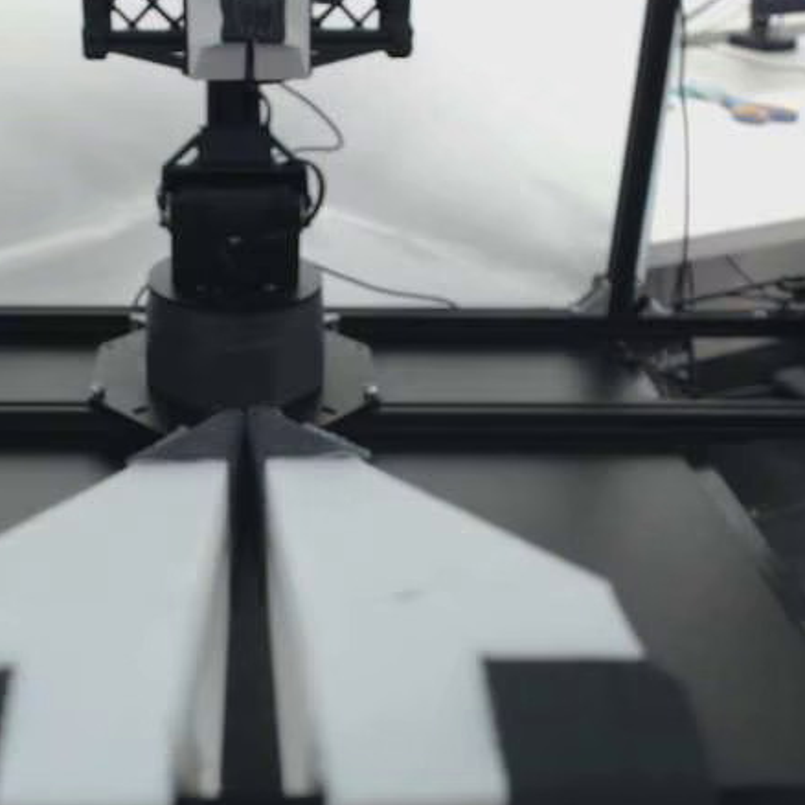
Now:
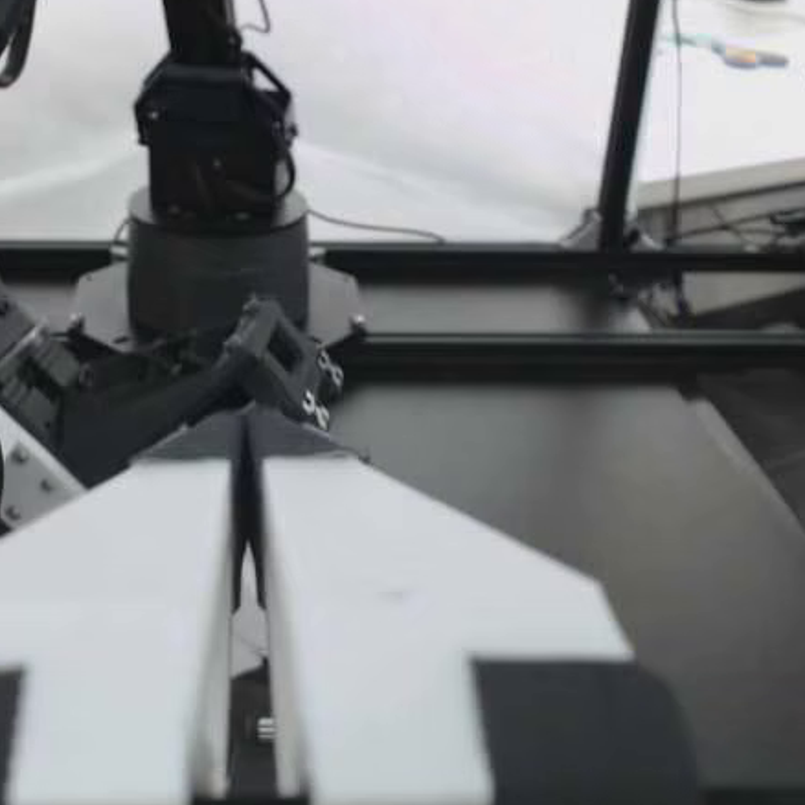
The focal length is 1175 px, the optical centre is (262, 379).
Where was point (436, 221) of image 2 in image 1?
[448, 286]
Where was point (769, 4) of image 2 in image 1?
[778, 56]
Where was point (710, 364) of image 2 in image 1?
[718, 434]
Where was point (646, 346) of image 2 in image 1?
[654, 416]
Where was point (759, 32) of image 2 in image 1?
[769, 86]
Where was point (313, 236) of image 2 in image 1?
[327, 302]
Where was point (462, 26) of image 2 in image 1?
[473, 96]
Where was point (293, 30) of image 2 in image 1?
[308, 98]
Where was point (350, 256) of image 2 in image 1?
[363, 322]
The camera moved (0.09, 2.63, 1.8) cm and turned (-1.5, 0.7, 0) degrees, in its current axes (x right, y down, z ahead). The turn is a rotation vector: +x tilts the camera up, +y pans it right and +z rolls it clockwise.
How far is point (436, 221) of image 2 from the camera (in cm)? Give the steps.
In image 1: (448, 286)
Lens distortion: small
Corrected for the turn = (448, 286) rotated by (1.5, -0.7, 0) degrees = (434, 255)
Parallax in y = 255 − 221 = 34 px
Pixels from centre = 255 − 379 = -124 px
Depth = (focal length × move down − pixels from centre × move ahead) ÷ parallax = (1175 × 2.63 − (-124) × 1.8) ÷ 34 = (3090.25 − (-223.2)) ÷ 34 = 3313.45 ÷ 34 = 97.5 cm
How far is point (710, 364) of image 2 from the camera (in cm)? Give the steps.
In image 1: (718, 434)
Lens distortion: small
Corrected for the turn = (718, 434) rotated by (1.5, -0.7, 0) degrees = (701, 403)
Parallax in y = 403 − 364 = 39 px
Pixels from centre = 403 − 379 = 24 px
Depth = (focal length × move down − pixels from centre × move ahead) ÷ parallax = (1175 × 2.63 − 24 × 1.8) ÷ 39 = (3090.25 − 43.2) ÷ 39 = 3047.05 ÷ 39 = 78.1 cm
